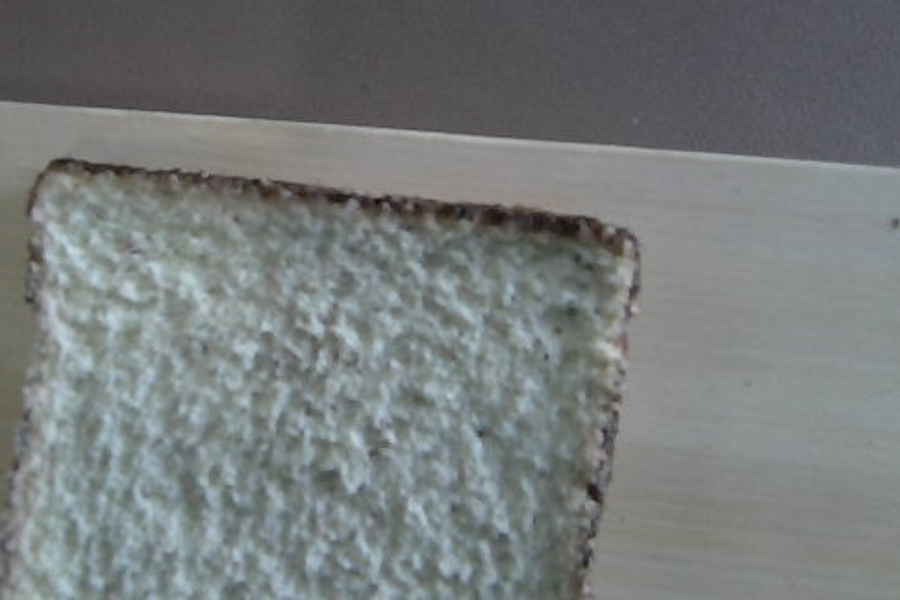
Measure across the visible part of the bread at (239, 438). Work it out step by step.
Actual size ≈ 10.7 cm
Endpoints: (24, 416), (608, 478)
Size in the image = sqrt((608 - 24)^2 + (478 - 416)^2) = 587 px
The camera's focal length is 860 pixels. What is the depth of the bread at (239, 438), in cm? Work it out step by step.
Distance = focal length * actual size / size in the image = 860 * 10.7 / 587 = 15.7 cm
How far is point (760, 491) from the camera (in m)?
0.15
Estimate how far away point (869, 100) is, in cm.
16.8
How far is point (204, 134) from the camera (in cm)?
17.5
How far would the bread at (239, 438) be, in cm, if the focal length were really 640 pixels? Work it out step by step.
Distance = focal length * actual size / size in the image = 640 * 10.7 / 587 = 11.7 cm
